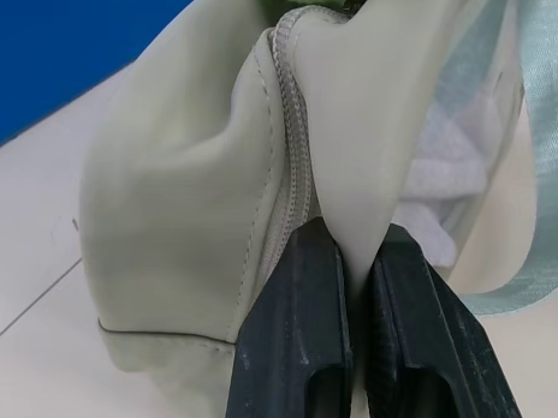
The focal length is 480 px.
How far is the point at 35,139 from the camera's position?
1.020 ft

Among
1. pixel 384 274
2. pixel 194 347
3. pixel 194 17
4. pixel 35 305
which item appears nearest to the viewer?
pixel 384 274

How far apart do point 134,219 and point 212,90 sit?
3.2 centimetres

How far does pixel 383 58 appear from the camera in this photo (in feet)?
0.271

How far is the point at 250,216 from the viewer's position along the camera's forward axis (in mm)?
100

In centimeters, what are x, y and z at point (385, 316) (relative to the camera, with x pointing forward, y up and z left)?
(6.6, -1.5, -1.5)

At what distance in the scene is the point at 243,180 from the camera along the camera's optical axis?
0.096 meters

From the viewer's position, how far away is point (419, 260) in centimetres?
7.5

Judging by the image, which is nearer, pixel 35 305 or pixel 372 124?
pixel 372 124

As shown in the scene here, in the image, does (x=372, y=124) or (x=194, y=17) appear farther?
(x=194, y=17)

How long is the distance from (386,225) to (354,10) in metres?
0.047

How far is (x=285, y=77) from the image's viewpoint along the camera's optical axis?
9.1cm

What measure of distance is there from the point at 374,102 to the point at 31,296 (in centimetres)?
21.6

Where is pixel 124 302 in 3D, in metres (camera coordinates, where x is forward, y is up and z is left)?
(0.116, -0.022, 0.037)

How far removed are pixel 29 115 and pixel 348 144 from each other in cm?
29.5

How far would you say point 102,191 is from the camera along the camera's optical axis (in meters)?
0.099

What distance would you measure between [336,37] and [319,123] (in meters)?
0.016

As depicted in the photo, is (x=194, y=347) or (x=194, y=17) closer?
(x=194, y=17)

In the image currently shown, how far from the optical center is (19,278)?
0.243 metres

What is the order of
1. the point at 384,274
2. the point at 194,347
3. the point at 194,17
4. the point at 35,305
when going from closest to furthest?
the point at 384,274 < the point at 194,17 < the point at 194,347 < the point at 35,305

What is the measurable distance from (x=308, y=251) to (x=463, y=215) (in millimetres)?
157

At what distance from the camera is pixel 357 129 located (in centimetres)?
7.9

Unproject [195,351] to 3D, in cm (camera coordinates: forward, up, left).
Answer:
(12.5, -3.7, 2.2)
